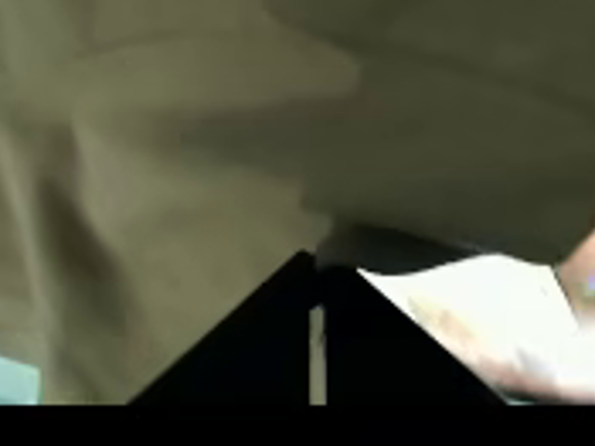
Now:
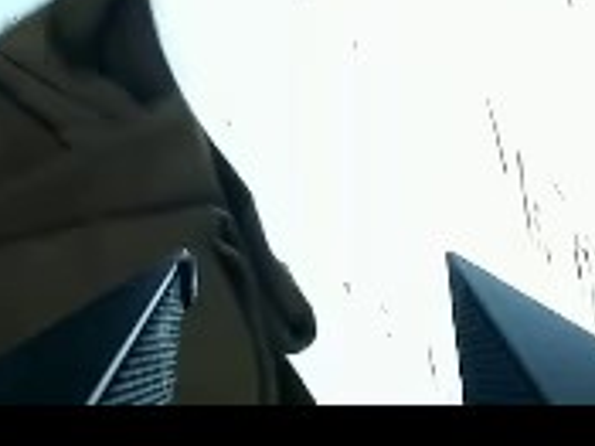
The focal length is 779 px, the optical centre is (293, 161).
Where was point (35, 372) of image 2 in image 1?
on the gripper
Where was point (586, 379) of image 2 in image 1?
on the gripper
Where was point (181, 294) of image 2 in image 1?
on the gripper
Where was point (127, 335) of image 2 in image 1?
on the gripper
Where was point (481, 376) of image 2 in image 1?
on the gripper
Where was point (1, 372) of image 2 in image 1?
on the gripper
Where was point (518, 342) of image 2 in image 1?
on the gripper
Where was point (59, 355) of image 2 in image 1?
on the gripper
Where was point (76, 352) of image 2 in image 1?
on the gripper
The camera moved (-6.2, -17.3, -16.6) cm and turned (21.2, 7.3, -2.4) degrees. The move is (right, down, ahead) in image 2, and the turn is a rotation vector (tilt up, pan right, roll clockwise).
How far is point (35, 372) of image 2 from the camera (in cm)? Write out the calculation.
Match in image 1: it moves with the camera, so can't triangulate
Depth by eye ≈ 11.0 cm
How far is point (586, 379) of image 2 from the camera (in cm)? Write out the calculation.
Match in image 1: it moves with the camera, so can't triangulate
Depth by eye ≈ 10.6 cm
